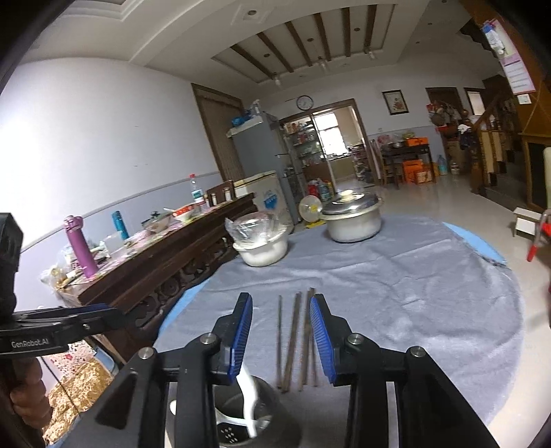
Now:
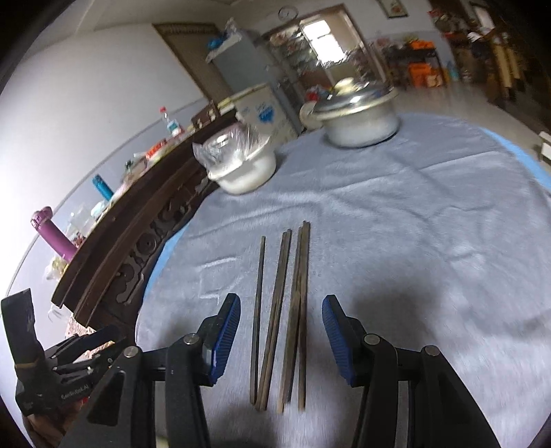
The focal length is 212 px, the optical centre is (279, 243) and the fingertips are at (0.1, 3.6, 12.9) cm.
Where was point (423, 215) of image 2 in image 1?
[388, 284]
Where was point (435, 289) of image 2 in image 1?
[392, 319]
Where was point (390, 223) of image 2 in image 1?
[367, 289]
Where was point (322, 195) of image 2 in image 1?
[323, 273]
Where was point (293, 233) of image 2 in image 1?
[303, 294]
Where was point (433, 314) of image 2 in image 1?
[391, 330]
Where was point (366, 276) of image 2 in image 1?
[350, 316]
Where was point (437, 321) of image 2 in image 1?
[394, 333]
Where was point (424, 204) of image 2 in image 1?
[390, 277]
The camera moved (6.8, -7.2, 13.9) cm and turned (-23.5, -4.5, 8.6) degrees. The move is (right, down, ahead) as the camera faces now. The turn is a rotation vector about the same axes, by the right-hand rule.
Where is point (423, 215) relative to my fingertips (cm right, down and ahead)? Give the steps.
Match in image 1: (388, 284)
Lens distortion: too large to triangulate
Estimated depth ~ 21.1 cm
Right of the camera ~ 17.4 cm
Down from the camera ~ -3.3 cm
From the fingertips = (right, down, depth) - fingertips = (17.4, -3.3, 21.1) - (0.1, 3.6, 12.9) = (17.3, -6.9, 8.2) cm
Between the fingers? no
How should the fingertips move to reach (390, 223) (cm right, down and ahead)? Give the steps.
Match in image 1: (367, 289)
Lens distortion: too large to triangulate
Estimated depth ~ 23.3 cm
Right of the camera ~ 13.6 cm
Down from the camera ~ -2.4 cm
From the fingertips = (right, down, depth) - fingertips = (13.6, -2.4, 23.3) - (0.1, 3.6, 12.9) = (13.5, -6.0, 10.4) cm
Between the fingers? no
